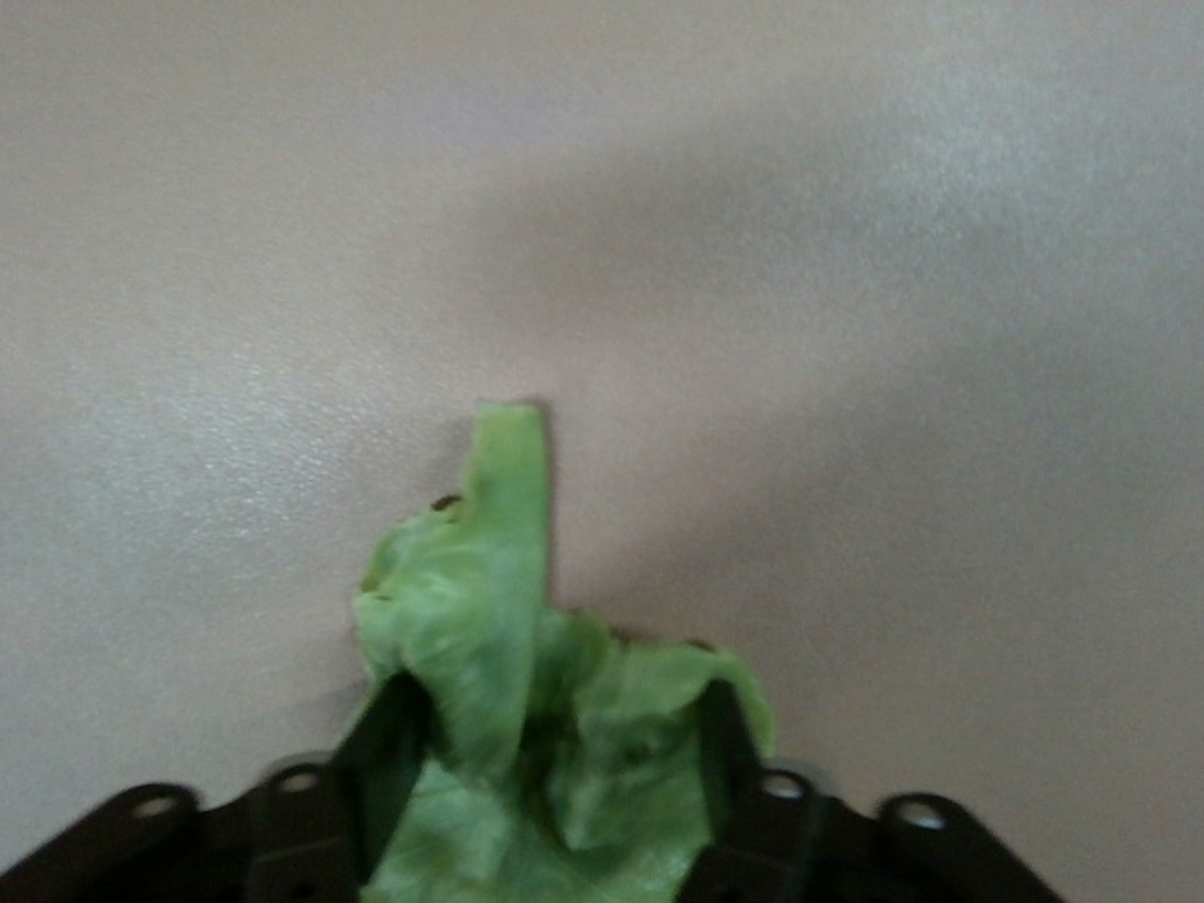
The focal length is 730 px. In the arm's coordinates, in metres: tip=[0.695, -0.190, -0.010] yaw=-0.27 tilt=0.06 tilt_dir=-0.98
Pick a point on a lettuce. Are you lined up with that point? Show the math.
Lettuce: pixel (557, 791)
Spot straight below the gripper: (562, 735)
Offset right in the picture ≈ 0.000 m
Offset up in the picture ≈ 0.001 m
Picture right, in the arm's axes = (cos(yaw), sin(yaw)) = (cos(-0.27), sin(-0.27)) = (0.964, -0.267)
Picture up, in the arm's axes = (-sin(yaw), cos(yaw)) = (0.267, 0.964)
Move = offset right · picture right + offset up · picture up = 0.000 · (0.964, -0.267) + 0.001 · (0.267, 0.964) = (0.000, 0.001) m
Goal = tip + move = (0.695, -0.190) + (0.000, 0.001) = (0.695, -0.189) m
Distance to move = √(0.000² + 0.001²) = 0.001 m
Lined up (within 0.02 m)? 0.001 < 0.02, so yes
